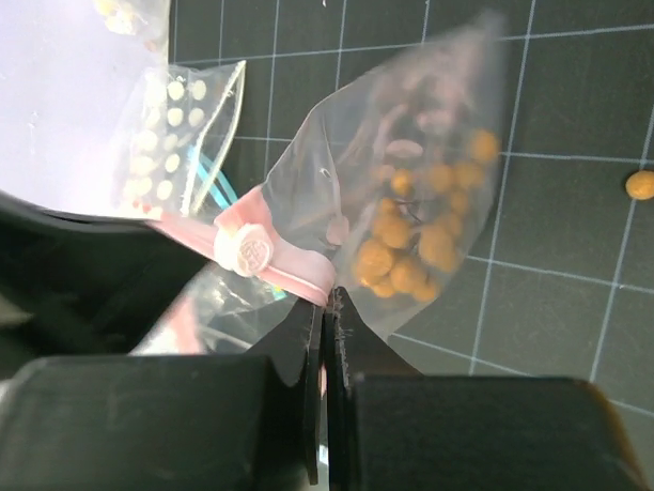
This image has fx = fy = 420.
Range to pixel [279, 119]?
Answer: Approximately 55.7cm.
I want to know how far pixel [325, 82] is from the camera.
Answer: I'd estimate 51.2cm.
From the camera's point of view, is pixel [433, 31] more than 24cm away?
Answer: yes
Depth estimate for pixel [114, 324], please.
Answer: The camera is 18.8cm from pixel [114, 324].
